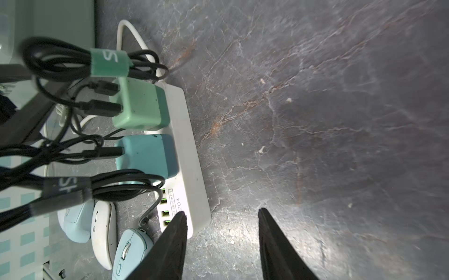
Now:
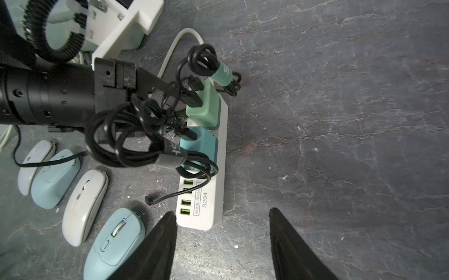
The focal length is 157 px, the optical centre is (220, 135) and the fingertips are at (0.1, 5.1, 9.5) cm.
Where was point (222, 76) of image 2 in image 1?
[110, 67]
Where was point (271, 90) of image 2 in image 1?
[219, 48]
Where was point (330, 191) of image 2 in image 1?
[320, 148]
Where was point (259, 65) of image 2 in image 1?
[200, 23]
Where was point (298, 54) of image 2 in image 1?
out of view
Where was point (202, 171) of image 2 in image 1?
[143, 188]
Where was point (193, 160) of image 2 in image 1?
[114, 182]
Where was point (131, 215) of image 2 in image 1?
[134, 234]
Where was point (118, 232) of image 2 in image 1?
[126, 254]
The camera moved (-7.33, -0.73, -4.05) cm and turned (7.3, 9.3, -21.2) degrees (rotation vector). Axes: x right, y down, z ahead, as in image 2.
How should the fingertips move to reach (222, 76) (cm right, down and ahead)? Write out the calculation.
Match in image 1: (110, 67)
Lens distortion: small
Corrected for the turn = (110, 67) rotated by (-7.3, -9.3, 21.2) degrees = (109, 42)
Disparity in x = 109 - 222 = -113 px
Pixels from centre = 109 - 220 = -111 px
Depth = (focal length * move right - pixels from centre * move ahead) / disparity = (157 * (-7.33) - (-111) * (-4.05)) / (-113) = (-1150.81 - 449.55) / (-113) = -1600.36 / (-113) = 14.2 cm
Right of the camera: about 0.2 cm
Down from the camera: about -5.0 cm
Offset = (right, down, depth) - fingertips = (0.2, -5.0, 14.2) - (0.1, 5.1, 9.5) = (0.1, -10.1, 4.7) cm
Between the fingers? no
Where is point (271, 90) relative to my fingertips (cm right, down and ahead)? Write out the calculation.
Match in image 1: (219, 48)
Lens distortion: small
Corrected for the turn = (219, 48) rotated by (-7.3, -9.3, 21.2) degrees = (221, 73)
Disparity in x = 221 - 271 = -50 px
Pixels from centre = 221 - 220 = 1 px
Depth = (focal length * move right - pixels from centre * move ahead) / disparity = (157 * (-7.33) - 1 * (-4.05)) / (-50) = (-1150.81 - (-4.05)) / (-50) = -1146.76 / (-50) = 22.9 cm
Right of the camera: about 7.4 cm
Down from the camera: about -6.2 cm
Offset = (right, down, depth) - fingertips = (7.4, -6.2, 22.9) - (0.1, 5.1, 9.5) = (7.3, -11.3, 13.4) cm
Between the fingers? no
